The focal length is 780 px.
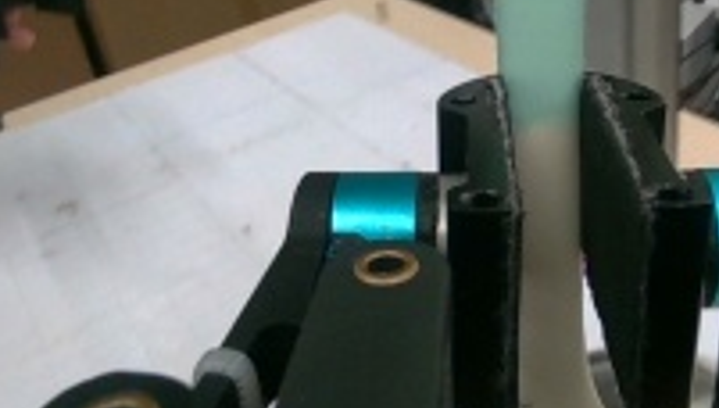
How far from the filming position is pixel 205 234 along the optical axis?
21.86 inches

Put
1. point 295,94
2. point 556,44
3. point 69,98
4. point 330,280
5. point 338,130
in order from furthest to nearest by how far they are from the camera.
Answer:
point 69,98, point 295,94, point 338,130, point 556,44, point 330,280

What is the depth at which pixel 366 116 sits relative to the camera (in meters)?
0.654

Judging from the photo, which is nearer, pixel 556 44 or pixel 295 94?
pixel 556 44

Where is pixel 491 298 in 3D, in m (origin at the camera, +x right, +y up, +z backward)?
(0.013, -0.009, -0.076)

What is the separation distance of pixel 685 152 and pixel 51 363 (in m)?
0.419

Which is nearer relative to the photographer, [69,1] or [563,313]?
[563,313]

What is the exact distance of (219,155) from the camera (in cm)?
64.7

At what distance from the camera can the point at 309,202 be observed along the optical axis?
0.089 meters

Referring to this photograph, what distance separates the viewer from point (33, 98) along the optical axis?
210.5 cm

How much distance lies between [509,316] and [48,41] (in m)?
2.180

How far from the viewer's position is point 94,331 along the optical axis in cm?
49.4

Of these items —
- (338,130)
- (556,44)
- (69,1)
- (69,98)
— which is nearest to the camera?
(556,44)

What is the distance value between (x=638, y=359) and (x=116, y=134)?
687 millimetres

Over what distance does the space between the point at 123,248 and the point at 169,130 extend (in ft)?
0.549

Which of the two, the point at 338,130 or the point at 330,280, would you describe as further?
the point at 338,130

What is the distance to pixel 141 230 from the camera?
576mm

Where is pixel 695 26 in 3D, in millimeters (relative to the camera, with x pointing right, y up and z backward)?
(871, 455, -1889)

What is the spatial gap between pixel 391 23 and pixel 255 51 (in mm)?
150

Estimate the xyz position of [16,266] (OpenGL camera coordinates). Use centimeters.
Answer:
(-23.0, -4.0, -57.2)

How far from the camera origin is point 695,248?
7.2 cm

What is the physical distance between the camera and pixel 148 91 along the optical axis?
0.784m

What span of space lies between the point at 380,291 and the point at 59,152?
27.24 inches
